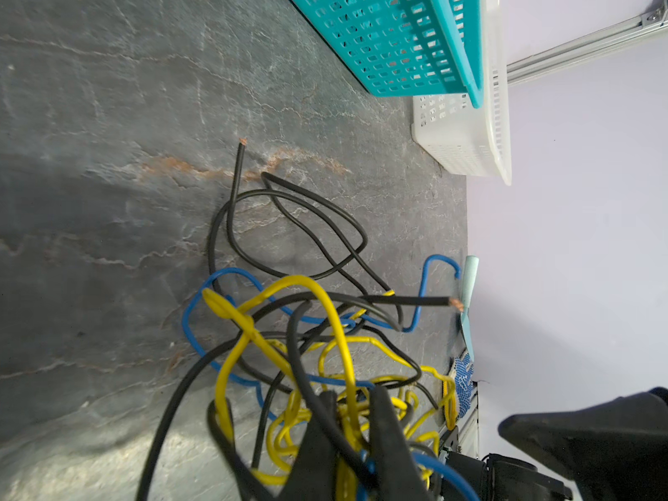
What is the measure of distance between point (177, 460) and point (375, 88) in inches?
12.05

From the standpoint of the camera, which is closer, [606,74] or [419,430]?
[419,430]

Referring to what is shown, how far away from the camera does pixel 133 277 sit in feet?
0.41

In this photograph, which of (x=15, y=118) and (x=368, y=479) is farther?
(x=15, y=118)

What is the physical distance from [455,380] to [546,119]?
1.992 feet

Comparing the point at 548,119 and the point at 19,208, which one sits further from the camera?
the point at 548,119

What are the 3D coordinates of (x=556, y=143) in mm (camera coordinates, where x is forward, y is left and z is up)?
(633, -522, 234)

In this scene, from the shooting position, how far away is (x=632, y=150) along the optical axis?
55.5cm

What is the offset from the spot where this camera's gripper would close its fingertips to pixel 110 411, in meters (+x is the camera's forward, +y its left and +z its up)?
(0.024, 0.093, -0.011)

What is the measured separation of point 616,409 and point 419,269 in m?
0.27

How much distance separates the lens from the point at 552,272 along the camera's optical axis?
615mm

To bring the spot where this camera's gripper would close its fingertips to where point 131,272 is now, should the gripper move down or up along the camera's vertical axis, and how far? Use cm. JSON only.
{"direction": "up", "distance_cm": 4.1}

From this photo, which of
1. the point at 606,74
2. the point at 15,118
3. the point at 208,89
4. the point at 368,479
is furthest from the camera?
the point at 606,74

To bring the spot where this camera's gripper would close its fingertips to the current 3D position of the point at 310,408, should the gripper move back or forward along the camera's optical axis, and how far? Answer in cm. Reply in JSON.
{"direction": "back", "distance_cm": 1.8}

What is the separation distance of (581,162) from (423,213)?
47.5 cm

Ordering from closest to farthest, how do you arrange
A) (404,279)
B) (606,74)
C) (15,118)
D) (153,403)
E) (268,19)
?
(15,118) < (153,403) < (268,19) < (404,279) < (606,74)

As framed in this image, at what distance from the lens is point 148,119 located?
0.13 m

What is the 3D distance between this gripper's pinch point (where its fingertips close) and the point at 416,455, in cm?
4.7

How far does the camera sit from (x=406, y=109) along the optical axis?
1.259 ft

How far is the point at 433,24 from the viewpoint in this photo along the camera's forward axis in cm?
18.7

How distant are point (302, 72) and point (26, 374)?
218 mm

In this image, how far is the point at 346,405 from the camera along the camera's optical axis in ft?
0.29

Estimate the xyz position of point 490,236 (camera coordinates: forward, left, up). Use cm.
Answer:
(69.5, -39.8, 3.2)

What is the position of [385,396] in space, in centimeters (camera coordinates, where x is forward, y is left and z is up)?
(8.8, -1.7, -4.2)

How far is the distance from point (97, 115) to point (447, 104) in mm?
347

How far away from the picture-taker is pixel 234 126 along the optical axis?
0.17 m

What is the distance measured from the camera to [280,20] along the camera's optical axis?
0.20 m
